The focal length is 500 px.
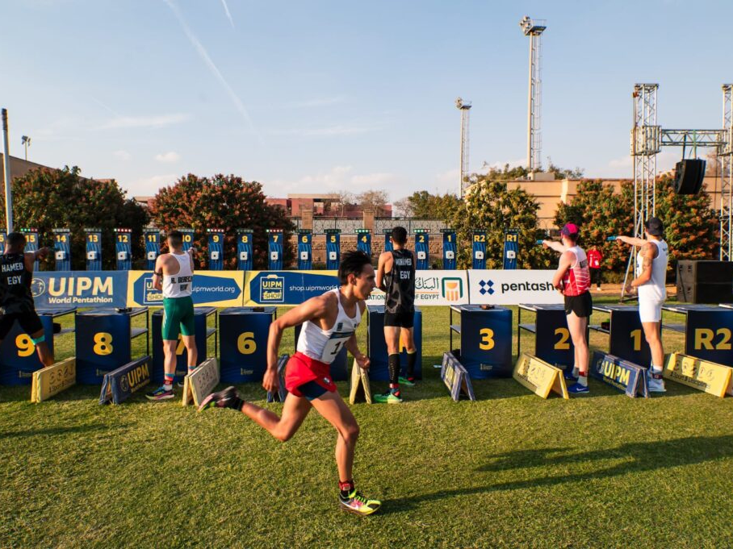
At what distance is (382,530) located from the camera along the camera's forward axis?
3.07 metres

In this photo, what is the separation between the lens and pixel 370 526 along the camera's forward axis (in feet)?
10.2

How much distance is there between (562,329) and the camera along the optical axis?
6822mm

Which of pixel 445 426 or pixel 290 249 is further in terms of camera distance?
pixel 290 249

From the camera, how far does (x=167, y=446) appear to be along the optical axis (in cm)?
428

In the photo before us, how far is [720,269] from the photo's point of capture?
1459 centimetres

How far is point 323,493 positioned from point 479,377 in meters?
3.56

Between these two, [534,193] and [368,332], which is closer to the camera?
[368,332]

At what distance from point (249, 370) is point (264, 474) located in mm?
2780

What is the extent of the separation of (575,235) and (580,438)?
7.88ft

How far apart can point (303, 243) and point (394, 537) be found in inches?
566

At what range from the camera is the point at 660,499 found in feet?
11.3

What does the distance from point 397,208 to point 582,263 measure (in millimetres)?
53565

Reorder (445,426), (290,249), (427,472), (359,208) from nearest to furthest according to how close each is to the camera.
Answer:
(427,472)
(445,426)
(290,249)
(359,208)

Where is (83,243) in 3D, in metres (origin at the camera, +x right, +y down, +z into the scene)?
(-11.99, -1.30, 21.11)

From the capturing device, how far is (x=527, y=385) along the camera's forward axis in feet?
20.2

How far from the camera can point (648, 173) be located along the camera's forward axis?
16.4m

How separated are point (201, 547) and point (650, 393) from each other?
5.17 m

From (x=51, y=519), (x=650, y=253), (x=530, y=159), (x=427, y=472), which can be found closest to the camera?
(x=51, y=519)

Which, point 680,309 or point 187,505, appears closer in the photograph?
point 187,505

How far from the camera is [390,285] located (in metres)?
5.91

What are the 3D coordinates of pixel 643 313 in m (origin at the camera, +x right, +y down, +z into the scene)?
(3.20, 0.45, 5.89)

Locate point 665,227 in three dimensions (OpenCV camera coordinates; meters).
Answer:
(12.13, -1.90, 20.71)
